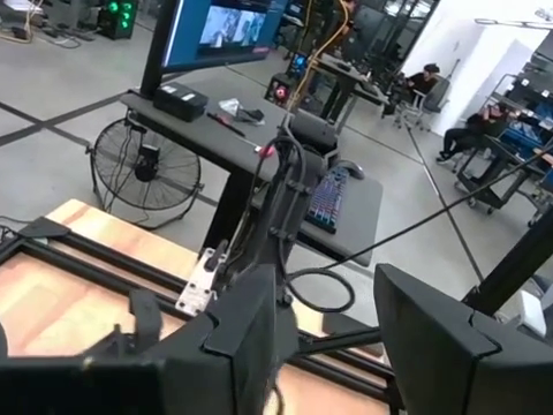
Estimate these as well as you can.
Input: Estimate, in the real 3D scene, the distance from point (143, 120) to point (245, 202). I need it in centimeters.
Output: approx. 34.7 cm
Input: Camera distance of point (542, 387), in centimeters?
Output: approx. 4.4 cm
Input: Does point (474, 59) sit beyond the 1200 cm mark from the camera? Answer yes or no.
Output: no
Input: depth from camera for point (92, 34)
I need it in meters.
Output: approx. 4.379 m
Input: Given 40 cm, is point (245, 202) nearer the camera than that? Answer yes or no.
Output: no
